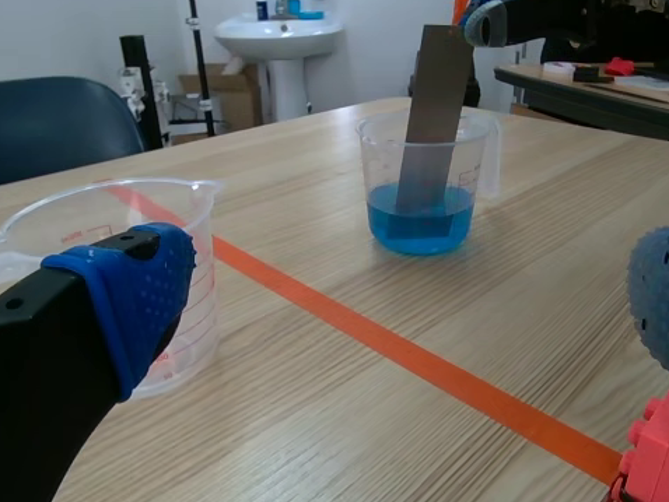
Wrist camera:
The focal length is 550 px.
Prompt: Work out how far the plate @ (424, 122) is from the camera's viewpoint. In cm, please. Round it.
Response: 39 centimeters

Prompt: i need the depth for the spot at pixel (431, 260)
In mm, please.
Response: 394 millimeters

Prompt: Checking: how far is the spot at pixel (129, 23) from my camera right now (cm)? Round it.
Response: 210 centimeters

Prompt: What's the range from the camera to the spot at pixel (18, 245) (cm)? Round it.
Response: 28 centimeters

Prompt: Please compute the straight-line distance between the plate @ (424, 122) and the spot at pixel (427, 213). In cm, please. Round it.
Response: 7 centimeters

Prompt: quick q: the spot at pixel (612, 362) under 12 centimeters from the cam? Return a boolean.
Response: false

